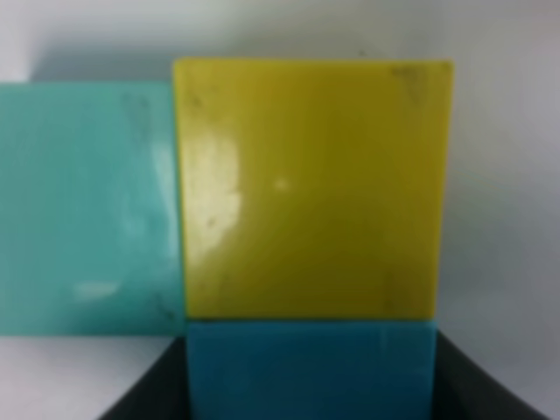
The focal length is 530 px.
the sky-blue block @ (311, 368) camera range (cm) = 8.6
the yellow block @ (311, 187) width across (cm) = 3.9
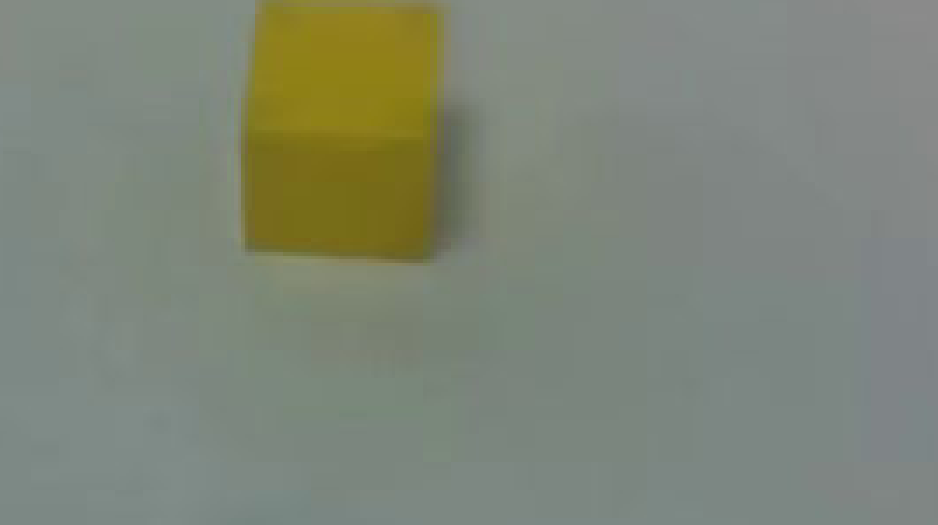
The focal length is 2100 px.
the yellow cube camera range (cm) = 42.9
the yellow cube width across (cm) = 4.0
